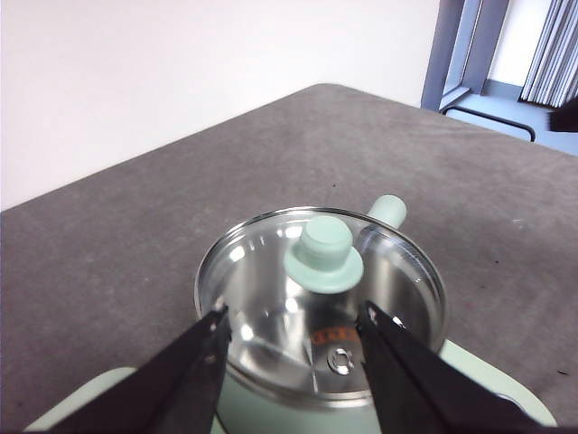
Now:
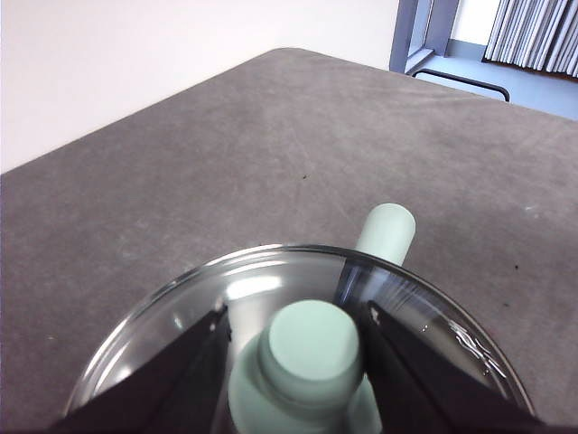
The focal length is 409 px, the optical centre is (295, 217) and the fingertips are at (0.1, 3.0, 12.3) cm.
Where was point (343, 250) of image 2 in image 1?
[353, 212]
